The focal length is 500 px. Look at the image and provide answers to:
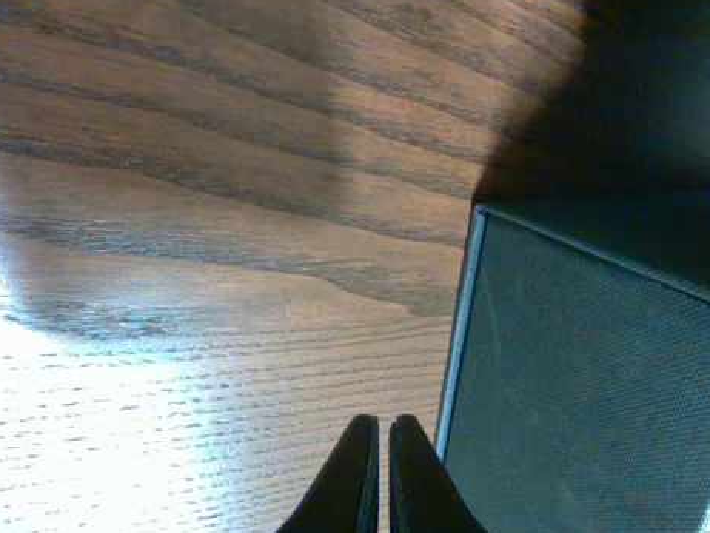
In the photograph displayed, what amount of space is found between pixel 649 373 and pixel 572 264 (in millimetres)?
28

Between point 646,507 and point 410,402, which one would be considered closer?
point 646,507

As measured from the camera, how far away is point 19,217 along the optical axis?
9.6cm

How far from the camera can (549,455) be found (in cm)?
12.3

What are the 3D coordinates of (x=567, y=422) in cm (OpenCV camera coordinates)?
(5.1, 3.7, 11.6)

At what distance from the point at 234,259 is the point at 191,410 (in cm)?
4.1

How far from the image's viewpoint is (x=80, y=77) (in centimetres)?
9.2

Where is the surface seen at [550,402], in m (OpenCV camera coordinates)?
(0.048, 0.034, 0.121)

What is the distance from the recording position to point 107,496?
12.7 cm

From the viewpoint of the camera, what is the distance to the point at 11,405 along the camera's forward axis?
0.356ft

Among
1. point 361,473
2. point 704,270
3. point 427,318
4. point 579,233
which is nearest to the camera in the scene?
point 361,473

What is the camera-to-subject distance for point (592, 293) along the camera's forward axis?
10.5 centimetres

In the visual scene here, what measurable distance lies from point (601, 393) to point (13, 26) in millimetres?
131

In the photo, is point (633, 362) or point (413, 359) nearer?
point (633, 362)

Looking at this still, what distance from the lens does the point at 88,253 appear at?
0.340 feet

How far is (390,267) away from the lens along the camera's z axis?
139 mm

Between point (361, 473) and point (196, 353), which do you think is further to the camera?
point (196, 353)

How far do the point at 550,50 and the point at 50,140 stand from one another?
12.4 centimetres

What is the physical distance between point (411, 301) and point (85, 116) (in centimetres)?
9.3

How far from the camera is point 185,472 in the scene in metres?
0.134

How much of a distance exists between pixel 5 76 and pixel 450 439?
0.501ft

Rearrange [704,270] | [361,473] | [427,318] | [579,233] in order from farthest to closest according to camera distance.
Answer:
[427,318]
[579,233]
[704,270]
[361,473]

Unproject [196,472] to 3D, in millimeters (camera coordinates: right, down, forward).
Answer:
(-42, 55, 136)
